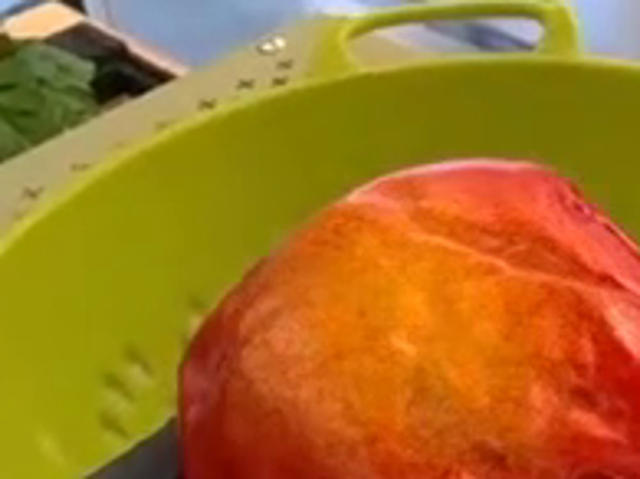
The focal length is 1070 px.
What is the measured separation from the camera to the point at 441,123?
0.204m

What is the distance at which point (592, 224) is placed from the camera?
93mm

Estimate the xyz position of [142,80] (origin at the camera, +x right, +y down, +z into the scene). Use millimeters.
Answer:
(-109, -99, 675)

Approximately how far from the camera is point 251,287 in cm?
9.4

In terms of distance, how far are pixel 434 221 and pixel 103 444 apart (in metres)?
0.107

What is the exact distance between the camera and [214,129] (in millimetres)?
200

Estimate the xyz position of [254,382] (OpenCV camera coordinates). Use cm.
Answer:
(-0.5, 1.1, 8.5)

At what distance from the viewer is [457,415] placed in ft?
0.255

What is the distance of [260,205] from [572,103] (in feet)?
0.202

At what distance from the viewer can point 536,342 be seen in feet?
0.266

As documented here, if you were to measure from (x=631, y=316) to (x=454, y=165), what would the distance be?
0.077ft

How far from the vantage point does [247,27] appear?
109.15 inches

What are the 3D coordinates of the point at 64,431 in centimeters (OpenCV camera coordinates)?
(-4.1, 3.1, 17.5)

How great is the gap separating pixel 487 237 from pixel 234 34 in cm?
272.0

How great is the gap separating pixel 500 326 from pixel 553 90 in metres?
0.123

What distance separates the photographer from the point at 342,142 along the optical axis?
20.5 cm

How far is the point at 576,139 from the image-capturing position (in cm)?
19.7
